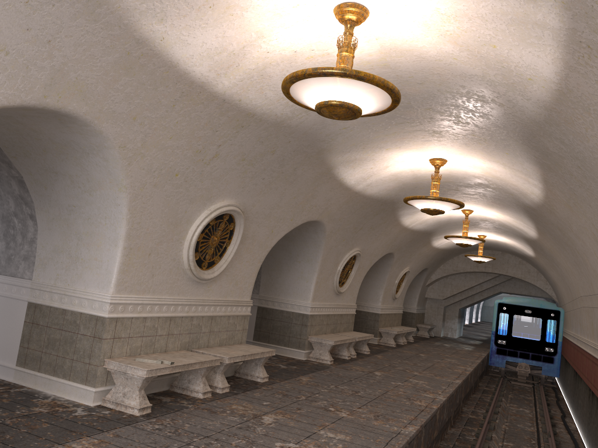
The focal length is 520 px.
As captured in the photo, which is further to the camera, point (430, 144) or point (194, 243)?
point (430, 144)

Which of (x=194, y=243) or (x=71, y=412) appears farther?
(x=194, y=243)

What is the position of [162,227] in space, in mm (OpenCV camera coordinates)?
(-1679, 39, 6348)

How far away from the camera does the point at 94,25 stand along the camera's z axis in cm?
403

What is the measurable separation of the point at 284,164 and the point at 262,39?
2.80 meters

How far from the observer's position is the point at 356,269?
1325 centimetres

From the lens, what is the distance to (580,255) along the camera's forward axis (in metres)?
9.33

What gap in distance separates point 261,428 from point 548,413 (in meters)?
10.3

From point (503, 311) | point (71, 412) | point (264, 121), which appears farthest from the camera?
point (503, 311)

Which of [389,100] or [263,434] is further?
[263,434]

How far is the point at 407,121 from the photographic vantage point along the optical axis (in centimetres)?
702

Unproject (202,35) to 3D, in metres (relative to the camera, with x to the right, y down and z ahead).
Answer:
(-0.85, -1.67, 4.57)

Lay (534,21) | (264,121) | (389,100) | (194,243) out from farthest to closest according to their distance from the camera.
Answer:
1. (194,243)
2. (264,121)
3. (389,100)
4. (534,21)

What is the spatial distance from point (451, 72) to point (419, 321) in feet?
62.3

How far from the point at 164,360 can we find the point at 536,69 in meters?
5.03

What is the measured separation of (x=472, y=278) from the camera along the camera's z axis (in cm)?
2279

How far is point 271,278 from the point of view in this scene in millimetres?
11746

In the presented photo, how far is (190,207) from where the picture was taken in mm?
6638

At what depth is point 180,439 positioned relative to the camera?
501 cm

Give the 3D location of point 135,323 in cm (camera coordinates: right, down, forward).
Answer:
(-197, 120, 626)

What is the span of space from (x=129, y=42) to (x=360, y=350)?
1104 centimetres

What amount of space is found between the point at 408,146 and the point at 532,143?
2317 millimetres

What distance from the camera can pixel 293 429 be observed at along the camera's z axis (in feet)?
19.2
